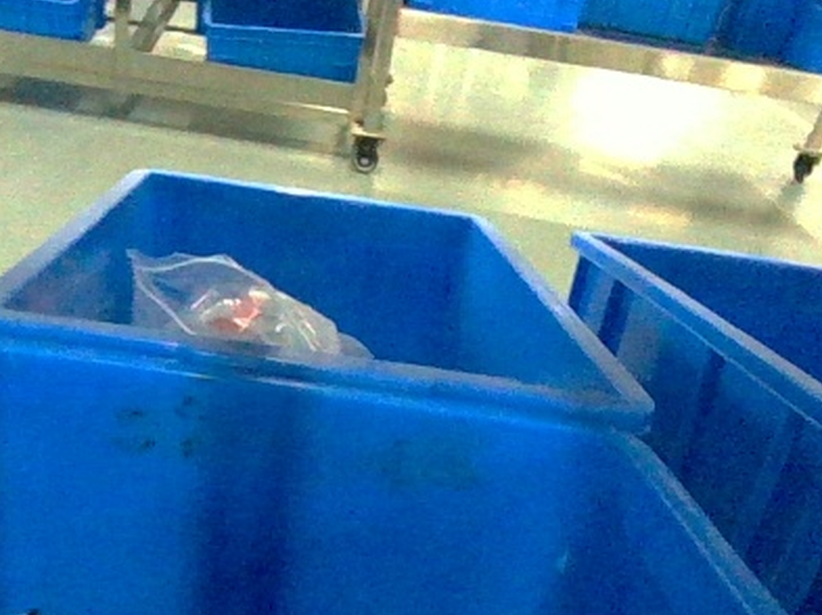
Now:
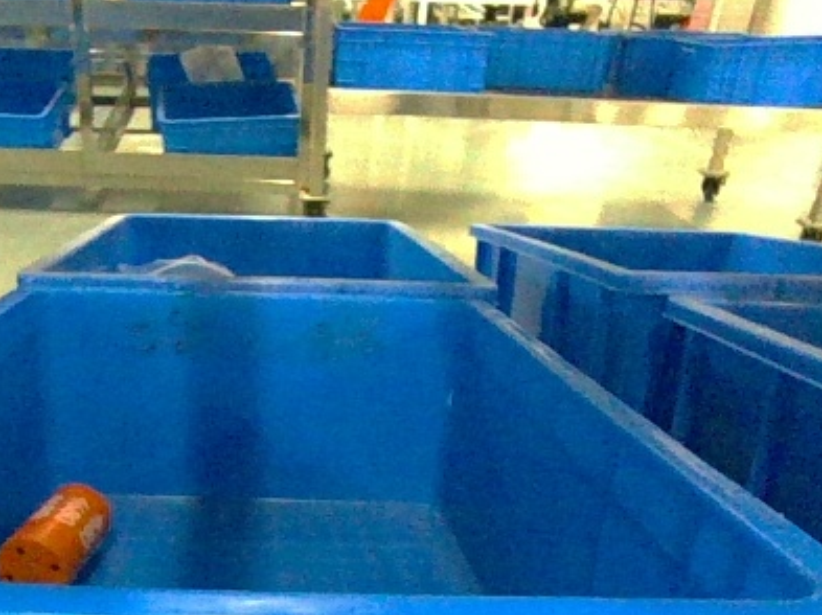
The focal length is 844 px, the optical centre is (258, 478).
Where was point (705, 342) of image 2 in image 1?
out of view
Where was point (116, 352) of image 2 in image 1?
[96, 443]
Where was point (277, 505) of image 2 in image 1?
out of view
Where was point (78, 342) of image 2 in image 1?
[43, 424]
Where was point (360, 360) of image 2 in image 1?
[444, 493]
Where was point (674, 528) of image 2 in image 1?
out of view
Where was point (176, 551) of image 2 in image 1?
out of view
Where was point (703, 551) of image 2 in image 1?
out of view
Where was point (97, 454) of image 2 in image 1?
[58, 574]
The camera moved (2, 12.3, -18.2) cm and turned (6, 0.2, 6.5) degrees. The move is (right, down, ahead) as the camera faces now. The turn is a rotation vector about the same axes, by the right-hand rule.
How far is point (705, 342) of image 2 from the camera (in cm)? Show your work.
Same point in image 1: out of view, so can't triangulate
Depth: about 55.5 cm
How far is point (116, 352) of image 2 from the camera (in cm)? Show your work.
Same point in image 1: (96, 443)
Lens distortion: small
With the camera's turn undone = (96, 443) rotated by (-6, -0.2, -6.5) degrees = (95, 550)
Parallax in y = 550 - 352 = 198 px
Pixels from centre = 550 - 478 = 72 px
Depth = (focal length * move down - pixels from centre * move ahead) / parallax = (844 * 12.3 - 72 * (-18.2)) / 198 = (10381.2 - (-1310.4)) / 198 = 11691.6 / 198 = 59.0 cm
